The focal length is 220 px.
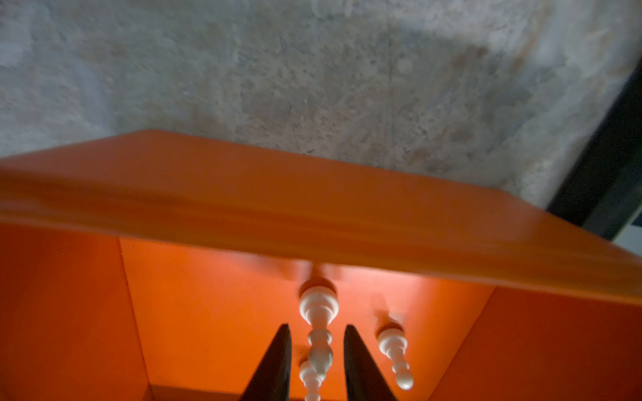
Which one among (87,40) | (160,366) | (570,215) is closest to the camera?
(87,40)

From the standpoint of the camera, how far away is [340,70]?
8.0cm

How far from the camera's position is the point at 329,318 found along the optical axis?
104mm

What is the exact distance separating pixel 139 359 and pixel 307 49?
0.17 meters

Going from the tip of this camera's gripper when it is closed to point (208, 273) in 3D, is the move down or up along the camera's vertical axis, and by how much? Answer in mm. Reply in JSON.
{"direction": "up", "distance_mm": 21}

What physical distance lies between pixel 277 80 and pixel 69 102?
7.7cm

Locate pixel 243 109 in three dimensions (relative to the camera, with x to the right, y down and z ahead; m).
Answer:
(-0.027, -0.034, 0.085)

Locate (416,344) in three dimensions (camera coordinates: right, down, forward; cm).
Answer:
(5.8, 7.5, 13.1)

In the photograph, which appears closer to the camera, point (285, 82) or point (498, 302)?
point (285, 82)

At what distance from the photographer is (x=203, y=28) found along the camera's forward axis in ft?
0.25

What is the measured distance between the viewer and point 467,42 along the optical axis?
3.05 inches

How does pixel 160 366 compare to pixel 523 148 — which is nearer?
pixel 523 148

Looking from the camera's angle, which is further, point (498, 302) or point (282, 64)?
point (498, 302)

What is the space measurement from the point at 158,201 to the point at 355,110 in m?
0.07

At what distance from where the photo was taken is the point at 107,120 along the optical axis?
3.37 inches

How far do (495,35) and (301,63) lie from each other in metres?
0.07

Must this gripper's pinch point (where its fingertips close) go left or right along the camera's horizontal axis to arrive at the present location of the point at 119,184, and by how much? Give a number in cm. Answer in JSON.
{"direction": "left", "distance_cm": 3.7}

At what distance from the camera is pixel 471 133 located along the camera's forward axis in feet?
0.29

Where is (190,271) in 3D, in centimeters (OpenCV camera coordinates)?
(-6.1, 2.9, 10.9)

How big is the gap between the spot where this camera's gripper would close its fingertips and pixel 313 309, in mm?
12

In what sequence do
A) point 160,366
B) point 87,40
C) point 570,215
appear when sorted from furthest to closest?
point 160,366 > point 570,215 > point 87,40

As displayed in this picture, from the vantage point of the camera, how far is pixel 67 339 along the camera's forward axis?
0.267 feet

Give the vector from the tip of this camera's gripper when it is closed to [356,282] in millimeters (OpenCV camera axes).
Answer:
(21, -15, 19)

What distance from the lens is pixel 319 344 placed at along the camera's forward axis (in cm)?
9.2

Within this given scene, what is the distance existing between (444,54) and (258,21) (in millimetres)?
64

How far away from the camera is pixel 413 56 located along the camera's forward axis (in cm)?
7.9

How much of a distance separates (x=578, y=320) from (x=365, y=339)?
0.290 ft
